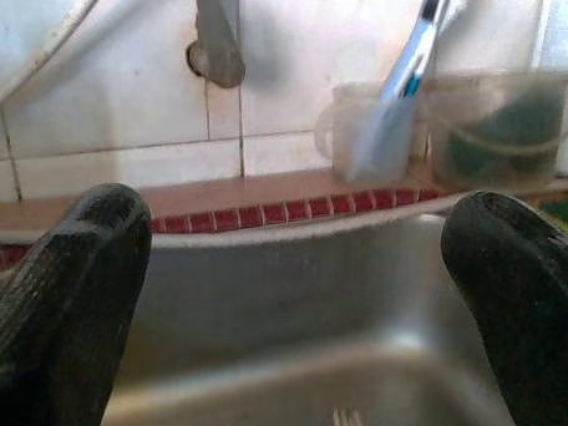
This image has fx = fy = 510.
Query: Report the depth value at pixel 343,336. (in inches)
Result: 17.4
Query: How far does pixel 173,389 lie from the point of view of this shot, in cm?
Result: 40.2
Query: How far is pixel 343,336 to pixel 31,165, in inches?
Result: 11.5
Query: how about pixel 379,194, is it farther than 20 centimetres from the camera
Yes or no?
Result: Yes
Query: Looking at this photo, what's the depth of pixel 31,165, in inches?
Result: 15.3
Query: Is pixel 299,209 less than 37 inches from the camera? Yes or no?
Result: Yes
